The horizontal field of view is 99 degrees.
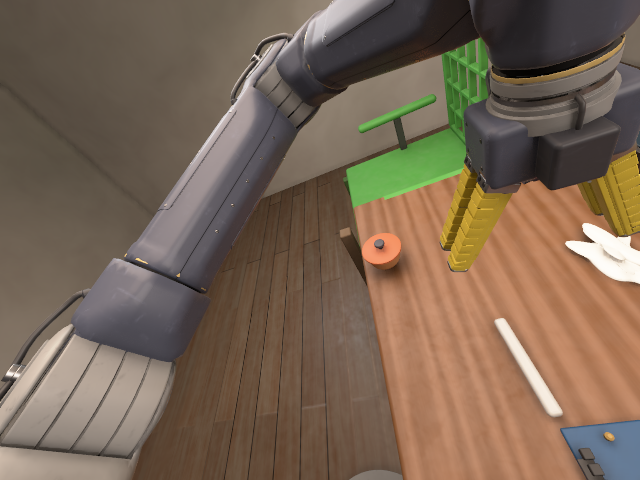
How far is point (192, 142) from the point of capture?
2633 millimetres

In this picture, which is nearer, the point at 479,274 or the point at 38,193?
the point at 479,274

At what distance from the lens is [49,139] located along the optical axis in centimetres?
245.0

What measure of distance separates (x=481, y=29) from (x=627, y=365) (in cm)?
70.6

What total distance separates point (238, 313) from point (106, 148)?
6.939ft

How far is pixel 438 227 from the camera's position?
0.907 metres

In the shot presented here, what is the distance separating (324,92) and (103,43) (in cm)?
271.6

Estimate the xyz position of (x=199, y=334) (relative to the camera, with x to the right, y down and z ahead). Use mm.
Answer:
(-922, 723, 2103)

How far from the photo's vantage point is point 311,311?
181.4 cm

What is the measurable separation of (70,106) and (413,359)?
3.269 meters

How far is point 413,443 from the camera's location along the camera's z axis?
1.875 ft

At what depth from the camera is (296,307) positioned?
1.888 metres

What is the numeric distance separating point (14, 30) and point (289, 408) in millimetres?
3230

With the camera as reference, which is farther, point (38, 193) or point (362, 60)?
point (38, 193)

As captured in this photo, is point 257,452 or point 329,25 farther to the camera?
point 257,452

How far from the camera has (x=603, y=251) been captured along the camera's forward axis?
0.645 m

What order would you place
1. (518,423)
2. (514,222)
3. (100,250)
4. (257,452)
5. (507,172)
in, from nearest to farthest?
(507,172), (518,423), (514,222), (257,452), (100,250)

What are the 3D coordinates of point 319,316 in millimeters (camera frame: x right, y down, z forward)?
(-3, 490, 1763)

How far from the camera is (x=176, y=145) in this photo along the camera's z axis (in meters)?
2.649

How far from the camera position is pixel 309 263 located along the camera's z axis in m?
2.117

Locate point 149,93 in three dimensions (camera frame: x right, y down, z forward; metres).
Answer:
(-1.441, -1.238, 2.323)

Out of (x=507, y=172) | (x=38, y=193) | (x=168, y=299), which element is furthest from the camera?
(x=38, y=193)

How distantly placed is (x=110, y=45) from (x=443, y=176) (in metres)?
2.612
